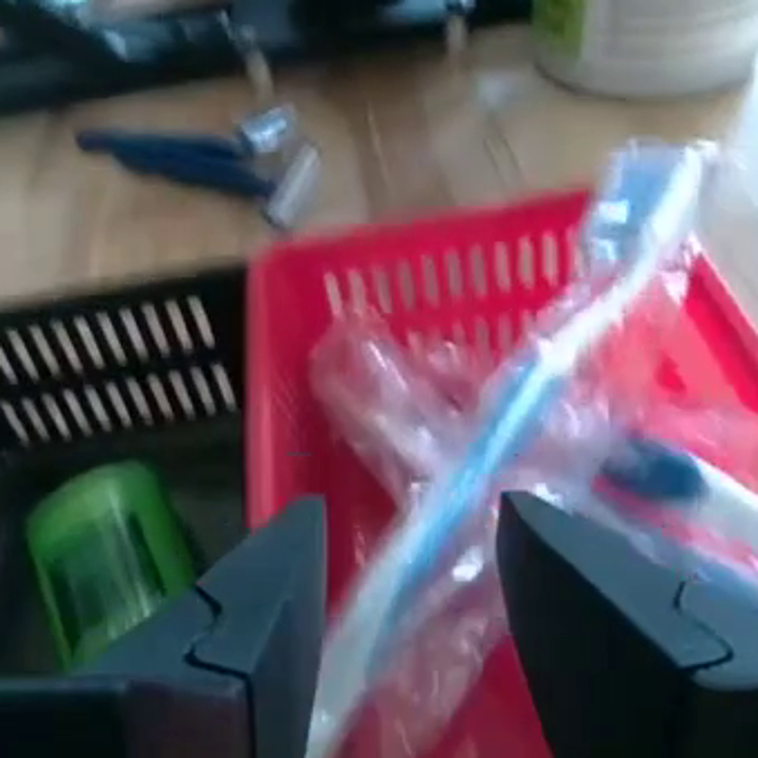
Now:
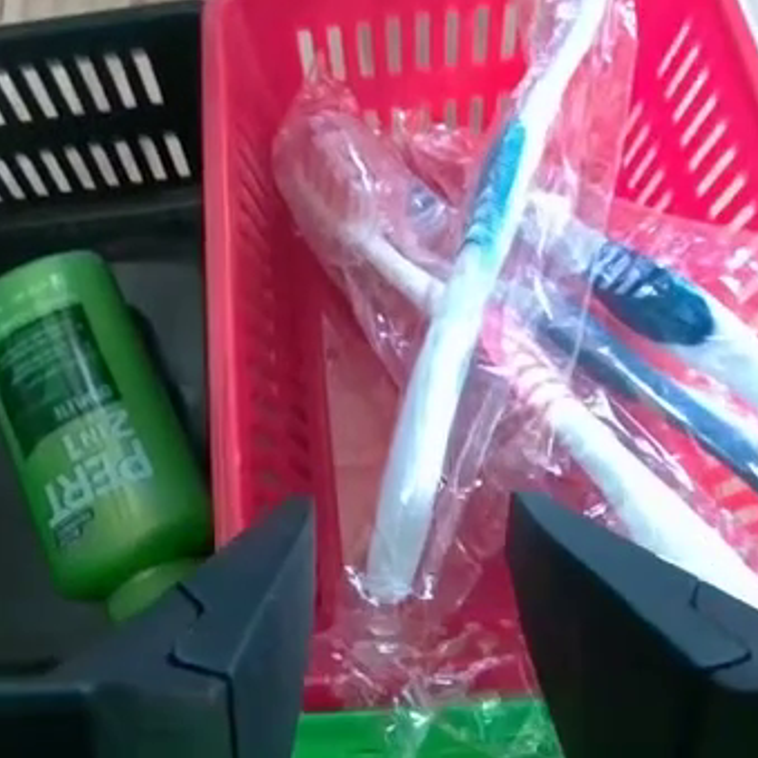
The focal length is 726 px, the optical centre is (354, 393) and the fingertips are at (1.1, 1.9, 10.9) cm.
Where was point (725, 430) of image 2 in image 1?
[725, 575]
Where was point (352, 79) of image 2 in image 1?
[374, 312]
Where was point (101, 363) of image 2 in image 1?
[149, 562]
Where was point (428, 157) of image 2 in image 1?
[440, 371]
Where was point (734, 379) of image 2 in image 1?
[730, 531]
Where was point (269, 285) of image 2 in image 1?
[304, 478]
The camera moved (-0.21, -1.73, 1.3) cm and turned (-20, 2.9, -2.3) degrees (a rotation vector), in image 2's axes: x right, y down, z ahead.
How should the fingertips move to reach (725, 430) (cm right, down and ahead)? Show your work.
Match in image 1: (725, 575)
Lens distortion: small
With the camera's turn undone = (725, 575) rotated by (20, -2.9, 2.3) degrees = (668, 330)
Disparity in y = 330 − 430 = -100 px
Pixels from centre = 330 − 393 = -63 px
Depth = (focal length × move down − pixels from centre × move ahead) ÷ disparity = (726 × (-1.73) − (-63) × 1.3) ÷ (-100) = (-1255.98 − (-81.9)) ÷ (-100) = -1174.08 ÷ (-100) = 11.7 cm
Right of the camera = (x − centre x) × depth ÷ focal length = (725 − 354) × 11.7 ÷ 726 = 6.0 cm
Down from the camera = (y − centre y) × depth ÷ focal length = (430 − 393) × 11.7 ÷ 726 = 0.6 cm
From the fingertips = (right, down, depth) − fingertips = (6.0, 0.6, 11.7) − (1.1, 1.9, 10.9) = (4.9, -1.3, 0.8) cm
If I closed now, would that point be between the fingertips? no
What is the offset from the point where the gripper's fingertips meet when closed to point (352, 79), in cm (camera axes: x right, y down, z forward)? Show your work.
Match in image 1: (374, 312)
Lens distortion: small
With the camera's turn undone = (374, 312) rotated by (20, -2.9, 2.3) degrees = (346, 33)
Disparity in y = 33 − 79 = -46 px
Pixels from centre = 33 − 393 = -360 px
Depth = (focal length × move down − pixels from centre × move ahead) ÷ disparity = (726 × (-1.73) − (-360) × 1.3) ÷ (-46) = (-1255.98 − (-468)) ÷ (-46) = -787.98 ÷ (-46) = 17.1 cm
Right of the camera = (x − centre x) × depth ÷ focal length = (352 − 354) × 17.1 ÷ 726 = 0.0 cm
Down from the camera = (y − centre y) × depth ÷ focal length = (79 − 393) × 17.1 ÷ 726 = -7.4 cm
From the fingertips = (right, down, depth) − fingertips = (0.0, -7.4, 17.1) − (1.1, 1.9, 10.9) = (-1.1, -9.3, 6.2) cm
If I closed now, would that point be between the fingertips? no
